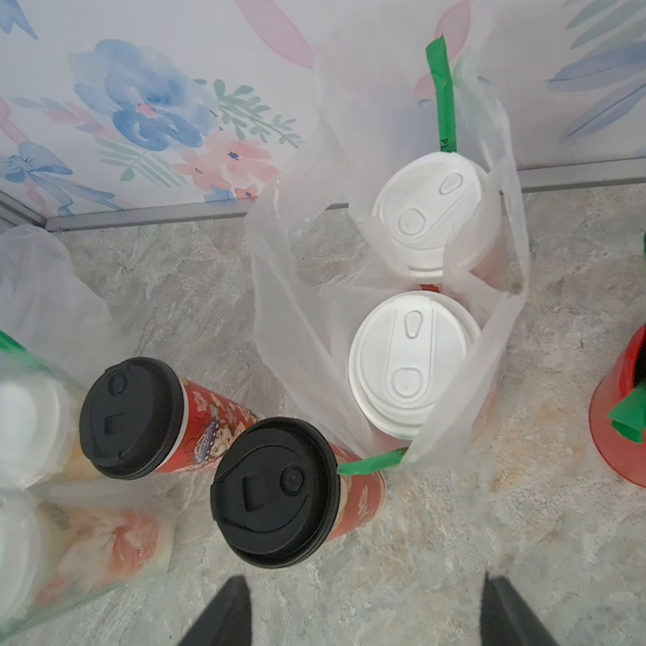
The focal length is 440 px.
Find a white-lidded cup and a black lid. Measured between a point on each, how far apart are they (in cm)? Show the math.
White-lidded cup: pixel (434, 200), depth ≈ 29.1 cm
Black lid: pixel (278, 485), depth ≈ 27.4 cm
Offset across the image ≈ 19.9 cm
Depth offset = 29.1 - 27.4 = 1.7 cm
Distance = √(offset across the image² + depth offset²) = √(19.9² + 1.7²) = 20.0 cm
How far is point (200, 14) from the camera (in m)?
0.380
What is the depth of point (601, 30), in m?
0.347
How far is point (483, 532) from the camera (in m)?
0.395
